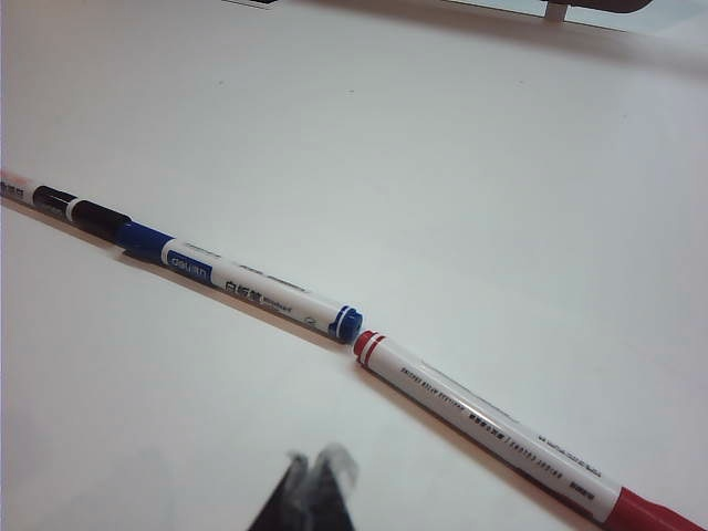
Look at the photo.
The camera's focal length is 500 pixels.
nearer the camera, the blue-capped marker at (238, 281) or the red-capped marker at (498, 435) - the red-capped marker
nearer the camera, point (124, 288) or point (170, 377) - point (170, 377)
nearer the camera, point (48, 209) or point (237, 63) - point (48, 209)
